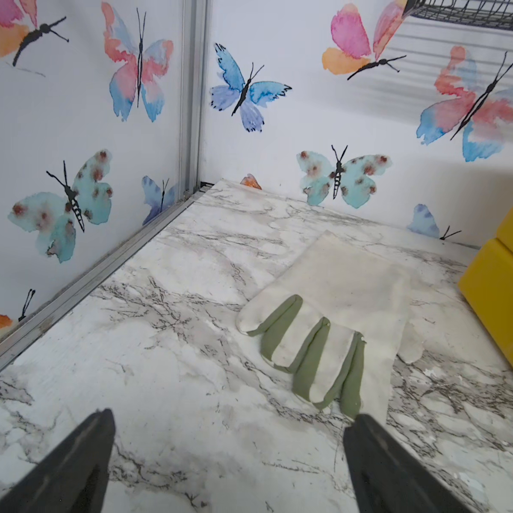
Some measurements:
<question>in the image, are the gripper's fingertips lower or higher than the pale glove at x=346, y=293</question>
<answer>lower</answer>
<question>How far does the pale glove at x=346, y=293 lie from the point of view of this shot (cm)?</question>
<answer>33.8</answer>
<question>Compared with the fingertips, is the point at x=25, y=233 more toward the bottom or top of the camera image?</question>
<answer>top</answer>
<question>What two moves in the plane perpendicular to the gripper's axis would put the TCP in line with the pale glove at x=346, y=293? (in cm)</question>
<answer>right 14.0 / down 9.5</answer>
